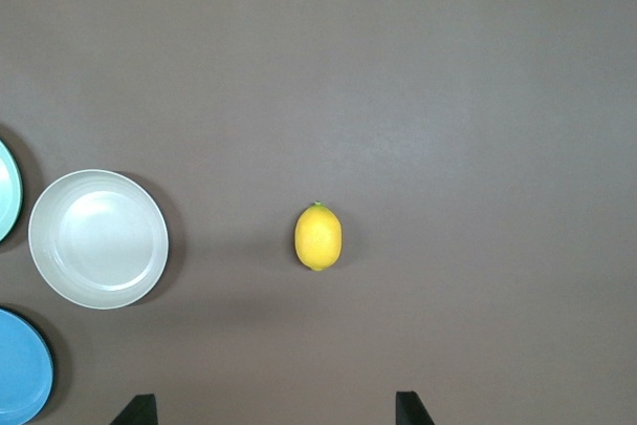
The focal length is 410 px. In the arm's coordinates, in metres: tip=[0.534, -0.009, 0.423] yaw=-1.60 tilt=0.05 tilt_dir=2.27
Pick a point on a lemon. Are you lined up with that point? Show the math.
Lemon: pixel (319, 227)
Going straight down, the gripper lands at: (303, 252)
Error right in the picture ≈ 0.020 m
Error up in the picture ≈ 0.035 m
Picture right, in the arm's axes = (cos(yaw), sin(yaw)) = (cos(-1.60), sin(-1.60)) = (-0.029, -1.000)
Picture up, in the arm's axes = (-sin(yaw), cos(yaw)) = (1.000, -0.029)
Move = error right × picture right + error up × picture up = 0.020 × (-0.029, -1.000) + 0.035 × (1.000, -0.029) = (0.034, -0.021) m
Target = tip + move = (0.534, -0.009) + (0.034, -0.021) = (0.568, -0.030) m
Distance to move = √(0.034² + (-0.021)²) = 0.040 m
Lined up (within 0.02 m)? 0.040 ≥ 0.02, so no
